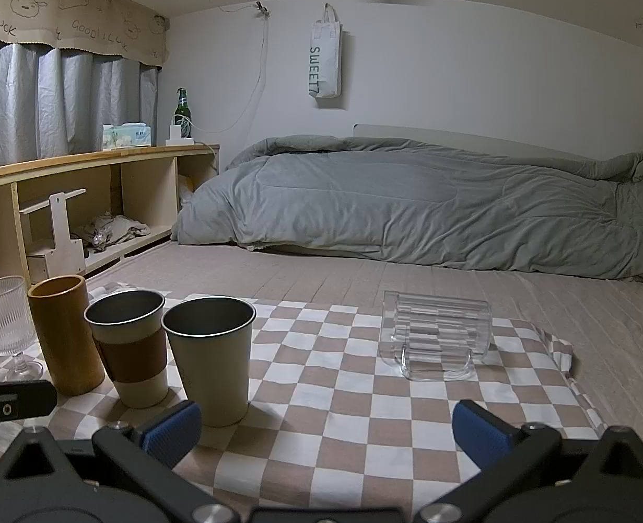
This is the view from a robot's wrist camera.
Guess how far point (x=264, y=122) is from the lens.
Around 1.521 m.
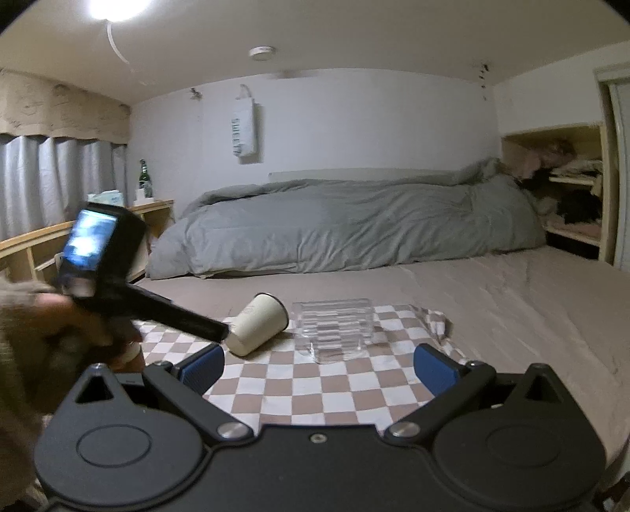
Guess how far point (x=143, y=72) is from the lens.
Around 0.953 m.
